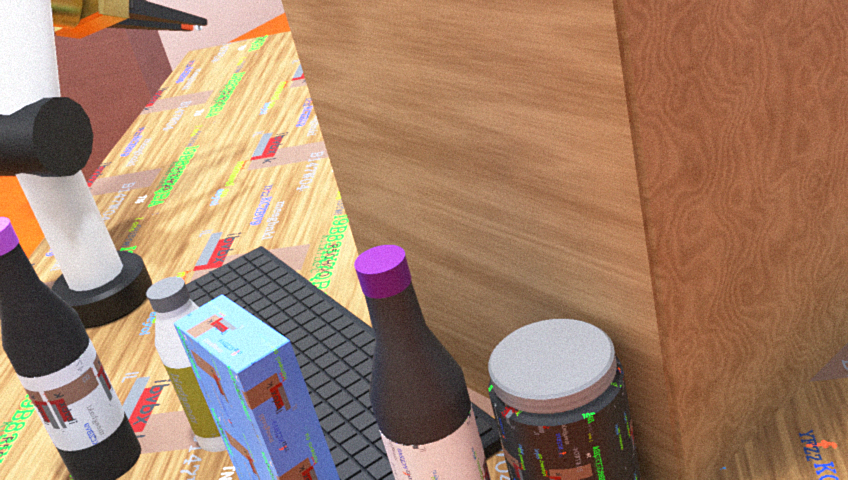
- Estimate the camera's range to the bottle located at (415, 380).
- Roughly 61.6 cm
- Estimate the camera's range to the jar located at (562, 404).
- Roughly 61.9 cm
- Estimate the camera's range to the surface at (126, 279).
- Roughly 107.1 cm
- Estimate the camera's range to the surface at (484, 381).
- Roughly 82.6 cm
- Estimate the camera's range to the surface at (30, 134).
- Roughly 96.3 cm
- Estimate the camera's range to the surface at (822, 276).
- Roughly 74.2 cm
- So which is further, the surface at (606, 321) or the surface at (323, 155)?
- The surface at (323, 155)
